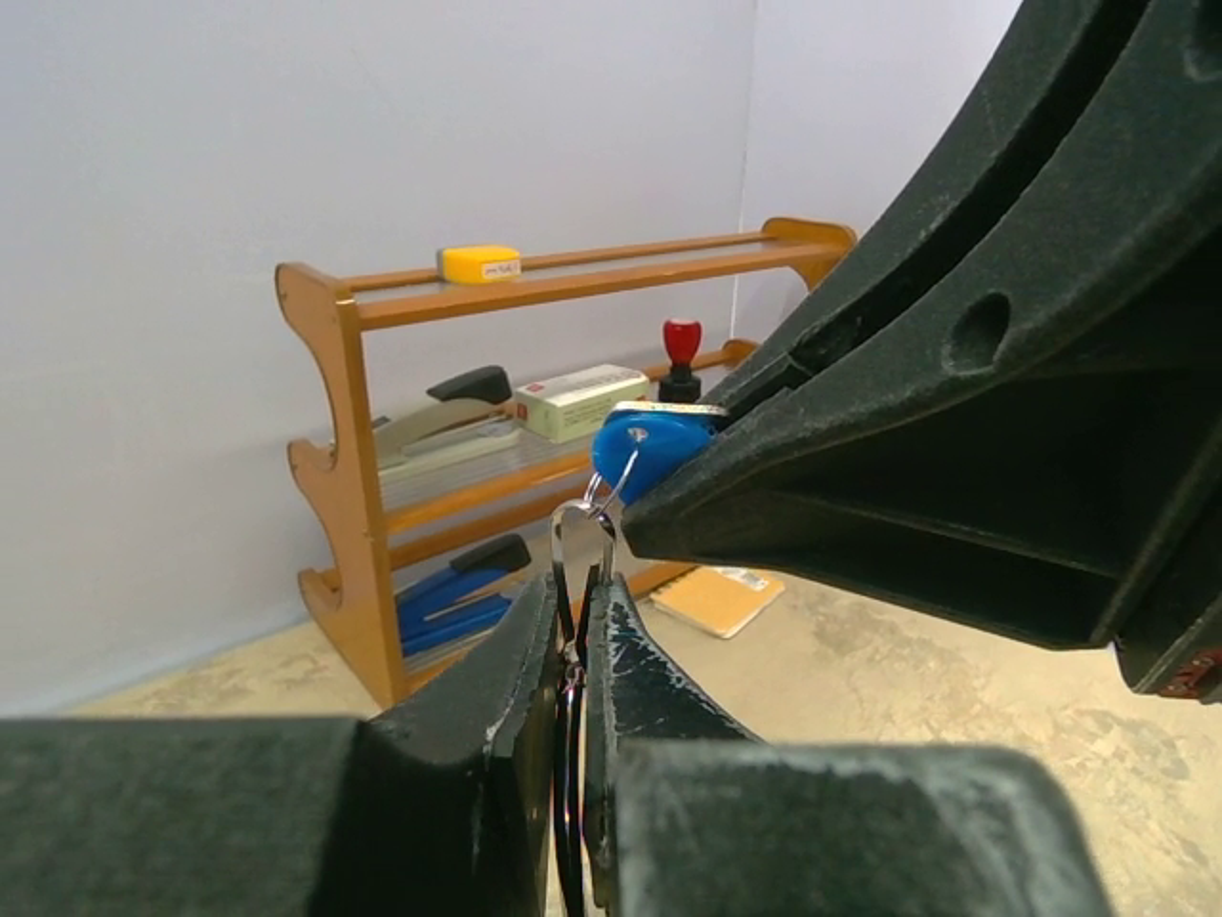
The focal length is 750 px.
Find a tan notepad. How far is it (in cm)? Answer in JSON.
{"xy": [715, 600], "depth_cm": 65.6}
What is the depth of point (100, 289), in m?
0.497
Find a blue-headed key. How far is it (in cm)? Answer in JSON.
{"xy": [663, 434], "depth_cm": 12.2}
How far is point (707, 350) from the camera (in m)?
0.887
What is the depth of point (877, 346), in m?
0.094
